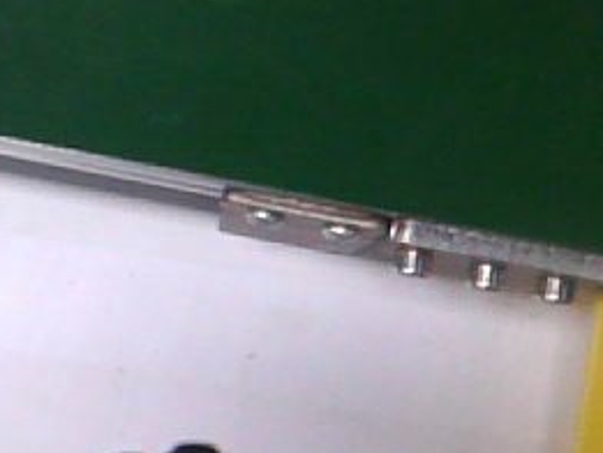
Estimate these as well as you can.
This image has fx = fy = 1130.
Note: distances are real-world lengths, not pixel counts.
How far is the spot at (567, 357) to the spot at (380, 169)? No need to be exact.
About 9 centimetres
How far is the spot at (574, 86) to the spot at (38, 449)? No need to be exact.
About 15 centimetres
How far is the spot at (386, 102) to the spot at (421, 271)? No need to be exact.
About 3 centimetres
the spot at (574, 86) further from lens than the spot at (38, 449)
No
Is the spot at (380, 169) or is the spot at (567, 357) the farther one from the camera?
The spot at (567, 357)
